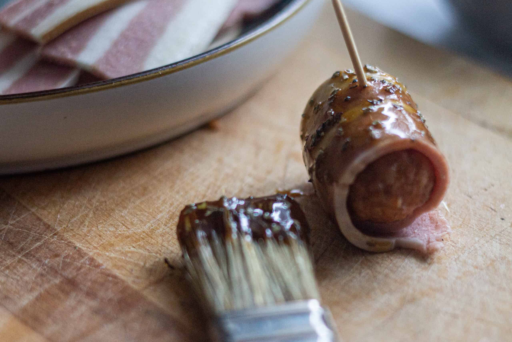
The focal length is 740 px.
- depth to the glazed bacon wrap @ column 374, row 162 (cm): 19.5
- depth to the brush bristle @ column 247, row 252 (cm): 19.1
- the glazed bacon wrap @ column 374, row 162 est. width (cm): 3.5
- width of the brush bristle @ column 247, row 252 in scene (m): 0.036
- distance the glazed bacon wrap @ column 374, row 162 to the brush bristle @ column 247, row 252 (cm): 4.1
